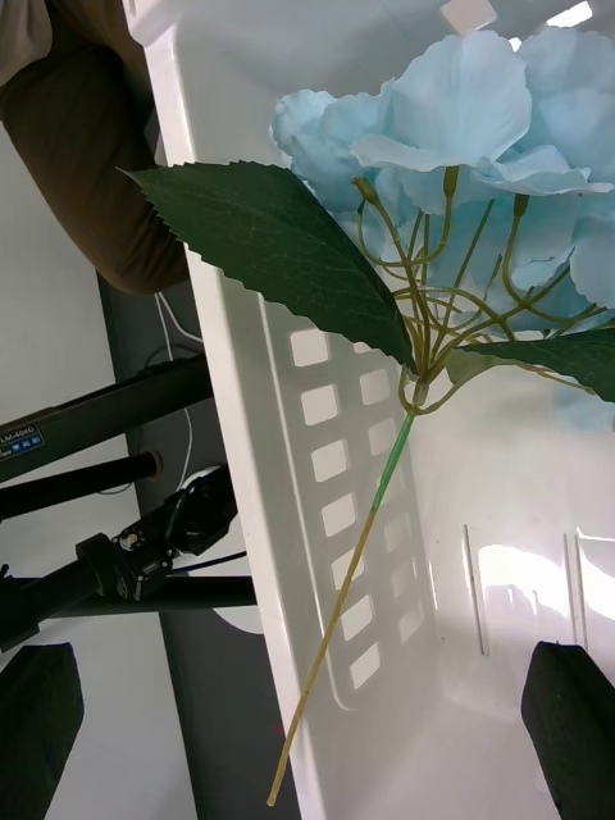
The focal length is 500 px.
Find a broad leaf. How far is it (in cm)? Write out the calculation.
Pixel: (269, 232)
Endpoints: (177, 166), (404, 326)
Apparent span = √((404 - 177)² + (326 - 166)²) = 278 px
True span ≈ 8.3 cm
Depth = focal length × true span / apparent span = 500 × 8.3 / 278 = 14.9 cm
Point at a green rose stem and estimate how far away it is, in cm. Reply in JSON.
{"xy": [346, 584], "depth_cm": 22.2}
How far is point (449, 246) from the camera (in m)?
0.161
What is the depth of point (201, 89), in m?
0.180
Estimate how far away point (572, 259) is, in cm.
14.0
